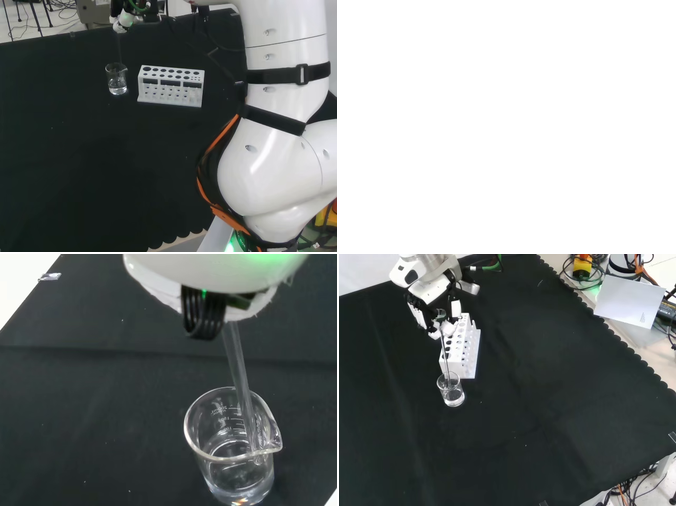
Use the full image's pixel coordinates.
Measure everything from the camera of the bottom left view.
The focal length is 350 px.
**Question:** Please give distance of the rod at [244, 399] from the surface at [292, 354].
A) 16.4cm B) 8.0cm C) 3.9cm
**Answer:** A

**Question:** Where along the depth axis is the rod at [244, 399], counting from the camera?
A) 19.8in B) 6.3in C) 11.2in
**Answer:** C

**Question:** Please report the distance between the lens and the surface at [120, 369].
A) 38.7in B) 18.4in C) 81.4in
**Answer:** B

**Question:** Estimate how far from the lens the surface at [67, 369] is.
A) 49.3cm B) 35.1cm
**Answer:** A

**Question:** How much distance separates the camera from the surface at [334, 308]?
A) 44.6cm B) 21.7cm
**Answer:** A

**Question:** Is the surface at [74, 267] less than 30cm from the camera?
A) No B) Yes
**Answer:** A

